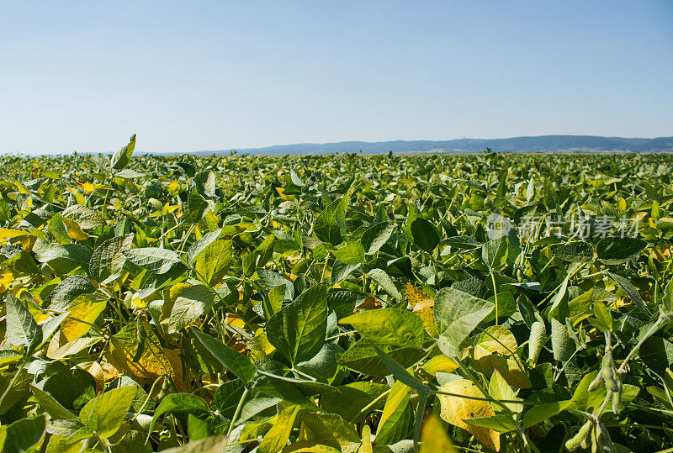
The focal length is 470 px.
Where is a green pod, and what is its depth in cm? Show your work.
Pixel: (609, 371)
Opposite edges: (606, 350), (612, 391)
Apparent size = sqrt((612 - 606)^2 + (391 - 350)^2) = 41 px
True size ≈ 3.5 cm
Depth = focal length * true size / apparent size = 470 * 3.5 / 41 = 40.1 cm
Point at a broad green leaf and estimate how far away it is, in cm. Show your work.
Pixel: (373, 360)
Opposite edges: (338, 360), (424, 354)
Apparent size = sqrt((424 - 338)^2 + (360 - 354)^2) = 86 px
True size ≈ 9.7 cm
Depth = focal length * true size / apparent size = 470 * 9.7 / 86 = 53.0 cm
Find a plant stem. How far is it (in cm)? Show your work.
Pixel: (237, 411)
Opposite edges: (227, 437), (247, 386)
Apparent size = sqrt((247 - 227)^2 + (437 - 386)^2) = 55 px
True size ≈ 5.6 cm
Depth = focal length * true size / apparent size = 470 * 5.6 / 55 = 47.9 cm
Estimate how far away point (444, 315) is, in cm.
49.4
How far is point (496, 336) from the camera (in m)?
0.635
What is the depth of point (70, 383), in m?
0.650
